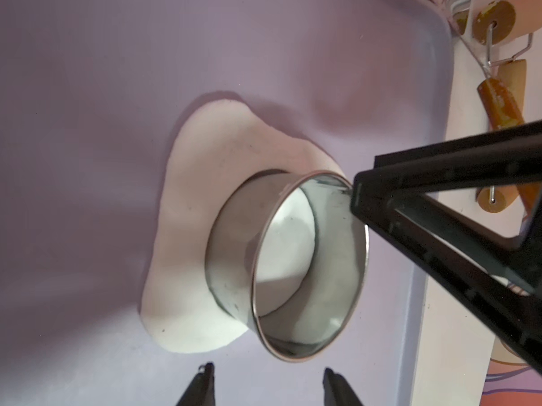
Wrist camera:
(1) Toward the lavender tray at pixel (21, 143), does the dumpling wrapper at pixel (289, 235) need to move up or down in the image?
Solution: up
(2) In this photo, with respect to the dough at pixel (189, 235), does the dumpling wrapper at pixel (289, 235) appear left or right?
Solution: right
(3) Looking through the camera, how would the lavender tray at pixel (21, 143) have to move, left/right, up/down and forward/back, to end up at the dough at pixel (189, 235)?
Solution: 0.038 m right, then 0.026 m down, then 0.037 m forward
